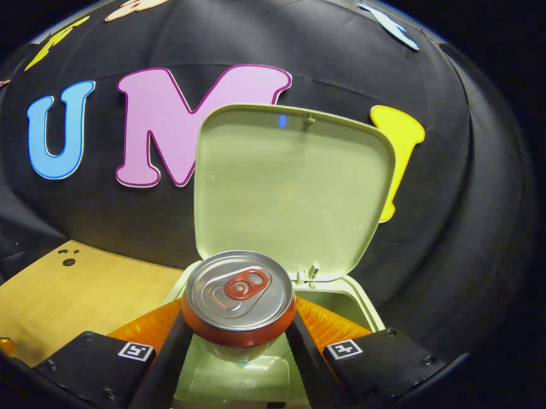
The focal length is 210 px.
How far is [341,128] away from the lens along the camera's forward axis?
160mm

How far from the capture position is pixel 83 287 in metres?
0.34

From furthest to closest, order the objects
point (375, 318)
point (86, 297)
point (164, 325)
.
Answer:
point (86, 297) → point (375, 318) → point (164, 325)

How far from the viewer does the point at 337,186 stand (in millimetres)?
181

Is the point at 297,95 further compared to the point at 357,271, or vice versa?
the point at 357,271

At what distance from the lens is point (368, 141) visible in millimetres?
165

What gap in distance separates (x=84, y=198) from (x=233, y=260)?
55.3 cm

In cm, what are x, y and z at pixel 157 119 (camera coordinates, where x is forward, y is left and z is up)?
(30.7, 20.9, 18.9)

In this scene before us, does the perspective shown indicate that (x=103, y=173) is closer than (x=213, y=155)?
No

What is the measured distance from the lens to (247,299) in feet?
0.29

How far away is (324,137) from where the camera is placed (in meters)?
0.16

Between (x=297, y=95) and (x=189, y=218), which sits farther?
(x=189, y=218)

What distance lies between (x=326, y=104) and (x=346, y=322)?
1.225 ft

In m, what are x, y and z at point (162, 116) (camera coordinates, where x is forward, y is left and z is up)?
(0.306, 0.198, 0.195)

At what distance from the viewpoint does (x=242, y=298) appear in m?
0.09

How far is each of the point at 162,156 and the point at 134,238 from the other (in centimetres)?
31.2

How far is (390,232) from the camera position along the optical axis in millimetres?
463

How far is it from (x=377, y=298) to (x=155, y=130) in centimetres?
86.5

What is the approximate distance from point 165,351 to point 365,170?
211 millimetres

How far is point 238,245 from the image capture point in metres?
0.20

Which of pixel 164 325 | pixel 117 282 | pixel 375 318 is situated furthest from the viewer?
pixel 117 282

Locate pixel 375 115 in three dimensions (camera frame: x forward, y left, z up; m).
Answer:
(0.330, -0.214, 0.200)

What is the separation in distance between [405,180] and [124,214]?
0.69 meters
